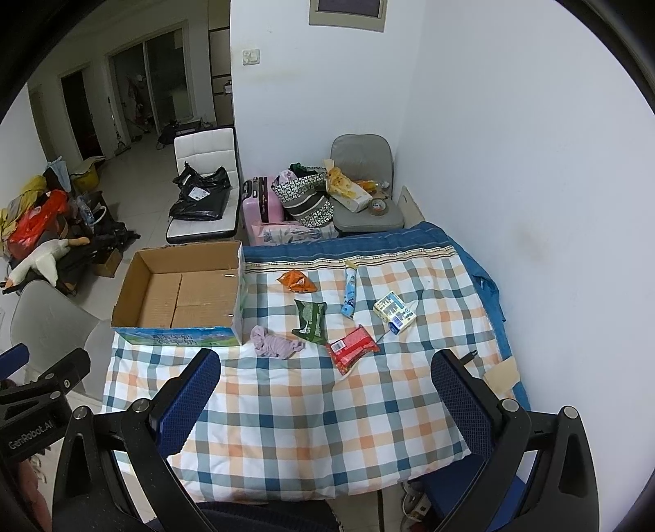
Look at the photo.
[request] Estimate depth: the spot at pixel (138, 319). Report lengths in mm. Use a full sentence.
[reply] In camera coordinates, the spot at pixel (138, 319) has a depth of 568 mm.
[request] So how far away from us is the spot at pixel (224, 431) in this picture, in mm? Use a full sentence.
[reply] Looking through the camera, the spot at pixel (224, 431) is about 433 mm away.
[request] distance from camera to the spot at pixel (158, 314), in mm? Use a full sentence.
[reply] Along the camera's viewing axis, the spot at pixel (158, 314) is 589 mm out.
[request] Tell me the distance from the viewpoint to the spot at pixel (173, 258). Report lengths in mm. Use a full sentence.
[reply] Along the camera's viewing axis, the spot at pixel (173, 258) is 637 mm out.
[request] Are the camera and the spot at pixel (217, 219) more than 610 mm apart?
[reply] Yes.
[request] The spot at pixel (278, 180) closer than 1800 mm to the lens?
[reply] Yes.
[request] How far does the camera sit from the spot at pixel (258, 419), in mm? Use a full sentence.
[reply] The photo places the spot at pixel (258, 419) at a depth of 465 mm.
